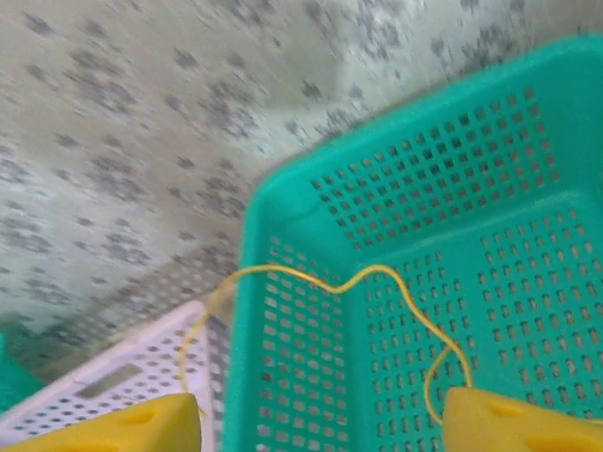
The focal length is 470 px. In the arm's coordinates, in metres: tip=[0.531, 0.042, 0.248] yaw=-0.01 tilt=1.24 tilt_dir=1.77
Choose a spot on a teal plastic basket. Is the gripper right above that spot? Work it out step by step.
Teal plastic basket: pixel (528, 195)
Where the gripper would land: below the picture
Error right in the picture ≈ 0.060 m
Error up in the picture ≈ 0.216 m
Picture right, in the arm's axes = (cos(yaw), sin(yaw)) = (cos(-0.01), sin(-0.01)) = (1.000, -0.010)
Picture up, in the arm's axes = (-sin(yaw), cos(yaw)) = (0.010, 1.000)
Move = error right × picture right + error up × picture up = 0.060 × (1.000, -0.010) + 0.216 × (0.010, 1.000) = (0.062, 0.215) m
New position = tip + move = (0.531, 0.042) + (0.062, 0.215) = (0.593, 0.257) m
Distance to move = √(0.062² + 0.215²) = 0.224 m
Lined up (within 0.02 m)? 0.224 ≥ 0.02, so no
